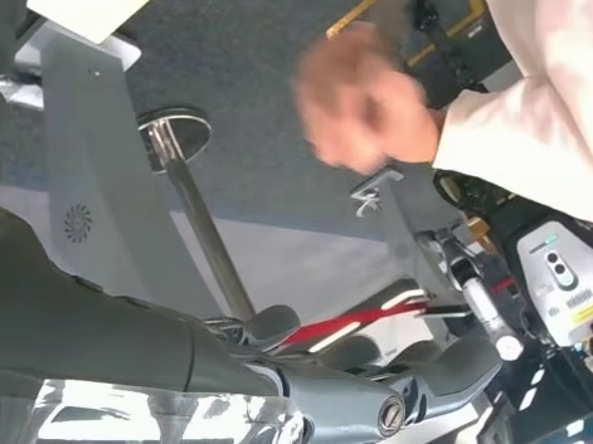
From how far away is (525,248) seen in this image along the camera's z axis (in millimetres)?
1709

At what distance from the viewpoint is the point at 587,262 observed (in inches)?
63.86

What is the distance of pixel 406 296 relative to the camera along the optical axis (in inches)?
293.20

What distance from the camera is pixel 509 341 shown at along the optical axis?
1.812 metres

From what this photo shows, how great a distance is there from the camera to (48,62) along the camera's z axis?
1.472 m

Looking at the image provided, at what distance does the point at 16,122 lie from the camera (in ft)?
5.654
